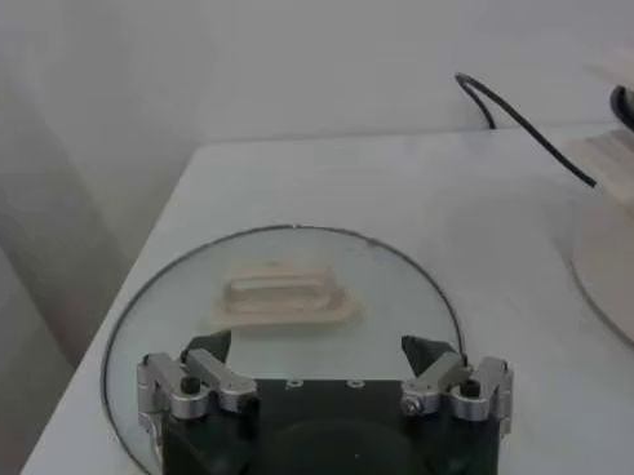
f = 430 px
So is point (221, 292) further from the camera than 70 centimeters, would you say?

No.

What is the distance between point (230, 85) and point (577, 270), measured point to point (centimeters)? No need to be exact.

49 centimeters.

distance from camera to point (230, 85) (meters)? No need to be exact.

0.61 meters.

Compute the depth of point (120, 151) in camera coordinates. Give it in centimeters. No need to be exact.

66 centimeters.

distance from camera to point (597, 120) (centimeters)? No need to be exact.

66 centimeters.

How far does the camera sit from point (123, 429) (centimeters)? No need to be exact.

28 centimeters.

